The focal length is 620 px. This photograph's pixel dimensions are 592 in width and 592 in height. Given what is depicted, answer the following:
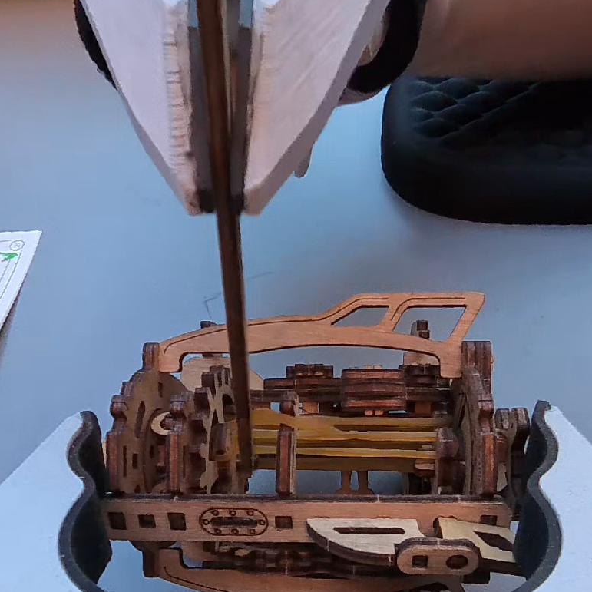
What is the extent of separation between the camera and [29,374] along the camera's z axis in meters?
0.235

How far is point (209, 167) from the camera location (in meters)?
0.096

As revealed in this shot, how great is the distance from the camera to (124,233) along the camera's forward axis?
29.3cm

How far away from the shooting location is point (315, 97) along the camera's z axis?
0.103 metres

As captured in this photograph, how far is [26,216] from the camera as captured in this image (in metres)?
0.309

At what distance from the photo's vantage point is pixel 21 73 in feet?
1.356

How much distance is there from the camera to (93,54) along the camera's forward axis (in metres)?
0.160

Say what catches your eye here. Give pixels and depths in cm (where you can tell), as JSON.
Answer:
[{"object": "thin wooden stick", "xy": [227, 273], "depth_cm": 10.9}, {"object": "wooden model", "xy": [311, 464]}]

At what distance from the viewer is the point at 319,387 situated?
0.149 metres
